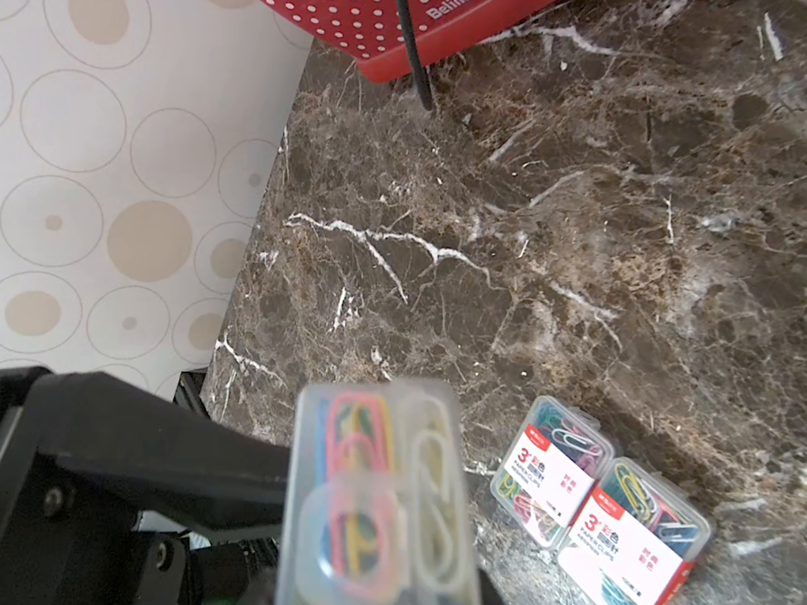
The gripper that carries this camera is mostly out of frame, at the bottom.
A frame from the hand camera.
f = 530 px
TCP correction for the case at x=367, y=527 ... 0.1cm to the left; 3.2cm up
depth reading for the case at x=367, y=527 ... 6.9cm
